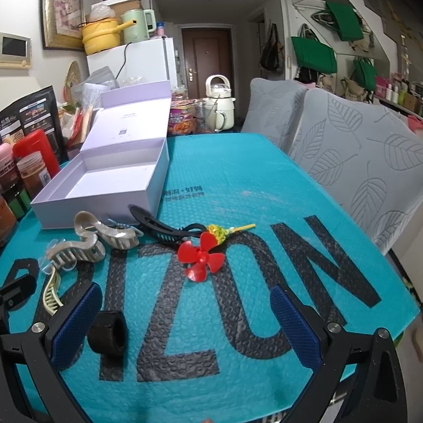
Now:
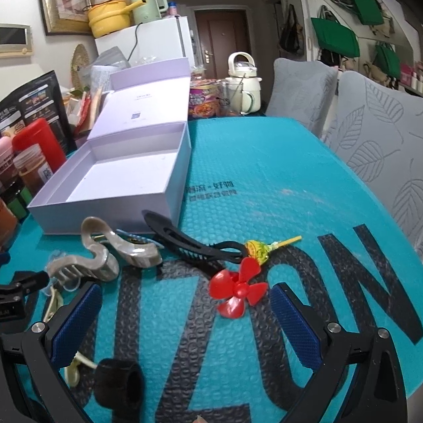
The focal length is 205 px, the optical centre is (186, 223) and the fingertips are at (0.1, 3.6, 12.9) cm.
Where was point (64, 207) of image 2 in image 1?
[62, 203]
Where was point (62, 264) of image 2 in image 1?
[59, 249]
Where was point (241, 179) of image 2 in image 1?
[208, 184]
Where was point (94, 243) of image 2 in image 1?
[86, 231]
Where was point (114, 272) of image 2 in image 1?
[102, 253]
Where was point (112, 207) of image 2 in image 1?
[104, 202]
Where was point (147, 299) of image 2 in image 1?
[130, 271]
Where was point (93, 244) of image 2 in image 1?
[84, 232]
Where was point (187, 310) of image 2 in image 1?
[162, 277]
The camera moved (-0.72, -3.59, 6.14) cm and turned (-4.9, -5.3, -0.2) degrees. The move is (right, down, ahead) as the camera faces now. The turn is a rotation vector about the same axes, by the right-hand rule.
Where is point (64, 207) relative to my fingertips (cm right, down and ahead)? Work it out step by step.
In image 1: (62, 203)
Lens distortion: too large to triangulate
Estimated depth ≈ 22.6 cm
Right of the camera ≈ -15.4 cm
Down from the camera ≈ -2.0 cm
From the fingertips = (right, down, depth) - fingertips = (-15.4, -2.0, 22.6) - (0.1, 3.6, 12.9) = (-15.5, -5.6, 9.7) cm
Would closing now pinch that exact spot? no
